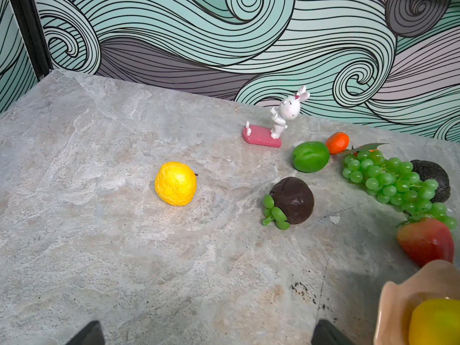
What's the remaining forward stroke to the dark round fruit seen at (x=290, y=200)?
20.3 centimetres
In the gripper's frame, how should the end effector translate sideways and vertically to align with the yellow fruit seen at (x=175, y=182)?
3.8 centimetres left and 3.2 centimetres down
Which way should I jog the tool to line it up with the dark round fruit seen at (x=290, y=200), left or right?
right
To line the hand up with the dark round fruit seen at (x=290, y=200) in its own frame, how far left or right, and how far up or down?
10.9 centimetres right and 5.3 centimetres down
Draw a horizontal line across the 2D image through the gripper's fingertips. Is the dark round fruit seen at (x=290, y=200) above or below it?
above
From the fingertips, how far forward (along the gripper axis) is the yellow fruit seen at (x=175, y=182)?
21.0 centimetres
